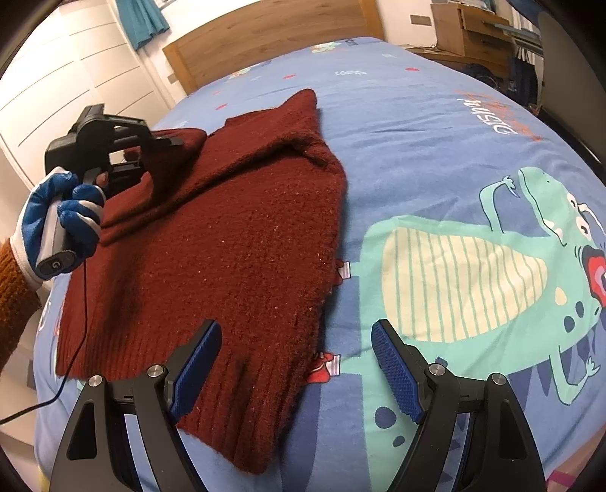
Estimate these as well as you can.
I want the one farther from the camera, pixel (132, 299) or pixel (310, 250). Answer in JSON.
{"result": "pixel (132, 299)"}
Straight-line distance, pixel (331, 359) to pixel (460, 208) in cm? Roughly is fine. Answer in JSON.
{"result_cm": 15}
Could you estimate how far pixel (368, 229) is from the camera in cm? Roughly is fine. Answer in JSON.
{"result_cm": 16}
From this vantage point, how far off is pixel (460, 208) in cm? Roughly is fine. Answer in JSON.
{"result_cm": 15}
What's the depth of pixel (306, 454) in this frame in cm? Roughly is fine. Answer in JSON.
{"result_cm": 10}
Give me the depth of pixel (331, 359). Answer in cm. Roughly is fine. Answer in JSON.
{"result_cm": 13}
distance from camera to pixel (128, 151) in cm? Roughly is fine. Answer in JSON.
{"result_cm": 19}
